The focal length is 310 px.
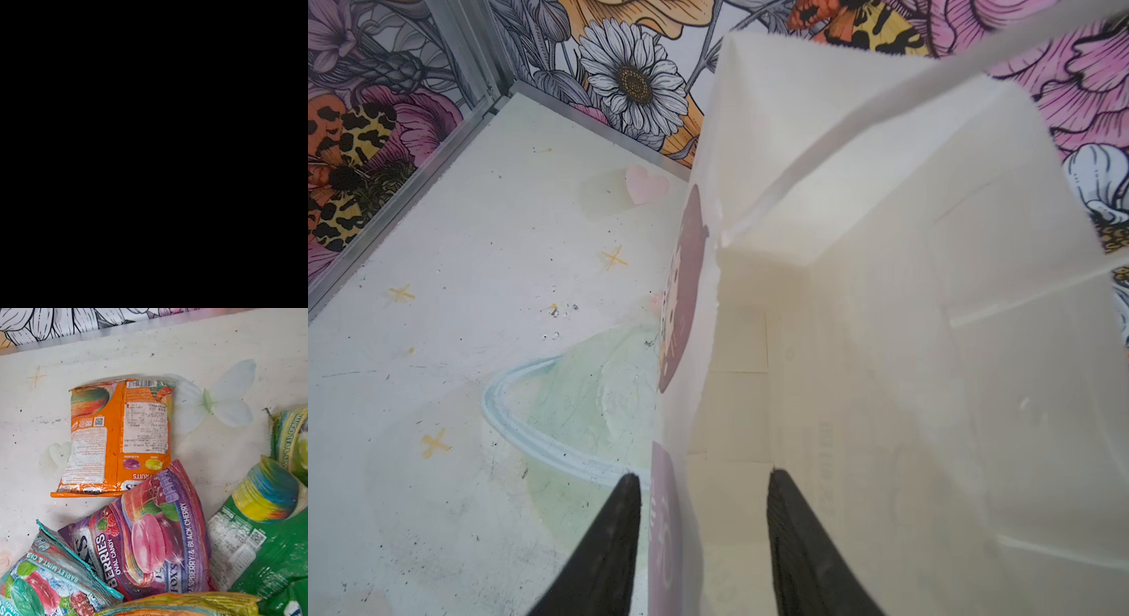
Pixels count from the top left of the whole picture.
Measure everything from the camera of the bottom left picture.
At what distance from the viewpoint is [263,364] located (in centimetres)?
39.9

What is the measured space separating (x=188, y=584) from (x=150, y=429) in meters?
0.165

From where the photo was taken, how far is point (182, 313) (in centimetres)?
47.5

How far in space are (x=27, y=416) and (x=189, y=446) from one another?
23.6cm

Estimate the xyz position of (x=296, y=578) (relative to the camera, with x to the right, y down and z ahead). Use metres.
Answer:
(0.105, 0.085, 0.255)

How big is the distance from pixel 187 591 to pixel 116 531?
0.086 metres

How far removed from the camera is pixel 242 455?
35.6cm

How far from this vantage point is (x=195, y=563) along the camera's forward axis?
0.264 meters

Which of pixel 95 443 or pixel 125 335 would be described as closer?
pixel 95 443

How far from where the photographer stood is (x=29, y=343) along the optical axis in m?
0.516

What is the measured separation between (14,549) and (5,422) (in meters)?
0.187

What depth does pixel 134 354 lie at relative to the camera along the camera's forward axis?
44.2 cm

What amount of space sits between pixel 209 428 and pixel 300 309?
16.1 cm

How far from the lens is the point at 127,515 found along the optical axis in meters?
0.305

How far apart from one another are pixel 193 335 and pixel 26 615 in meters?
0.372

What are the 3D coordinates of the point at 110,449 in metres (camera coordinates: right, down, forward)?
(-0.051, -0.011, 0.346)

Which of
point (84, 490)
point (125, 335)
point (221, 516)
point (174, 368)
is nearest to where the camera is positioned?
point (221, 516)

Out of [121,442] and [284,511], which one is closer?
[284,511]

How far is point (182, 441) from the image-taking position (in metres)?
0.375

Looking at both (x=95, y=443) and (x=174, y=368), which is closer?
(x=95, y=443)

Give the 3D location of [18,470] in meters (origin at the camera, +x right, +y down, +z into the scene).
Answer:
(-0.188, 0.010, 0.398)

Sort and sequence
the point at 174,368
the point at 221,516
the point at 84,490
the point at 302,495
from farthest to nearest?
the point at 174,368 > the point at 84,490 > the point at 221,516 > the point at 302,495

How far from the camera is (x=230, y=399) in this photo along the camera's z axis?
15.27 inches
